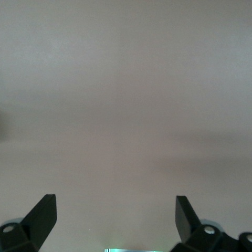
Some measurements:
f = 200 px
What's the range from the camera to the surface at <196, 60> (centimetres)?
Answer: roughly 52.6 cm
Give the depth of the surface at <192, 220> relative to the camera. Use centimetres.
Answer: roughly 11.3 cm
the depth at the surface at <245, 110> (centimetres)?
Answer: roughly 54.6 cm
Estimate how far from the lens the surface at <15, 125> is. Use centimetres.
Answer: roughly 58.3 cm
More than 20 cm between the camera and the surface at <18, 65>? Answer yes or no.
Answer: yes
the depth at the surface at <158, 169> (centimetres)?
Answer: roughly 59.0 cm
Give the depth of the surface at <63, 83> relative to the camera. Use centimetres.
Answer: roughly 55.4 cm
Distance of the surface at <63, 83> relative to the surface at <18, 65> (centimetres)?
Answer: roughly 12.7 cm
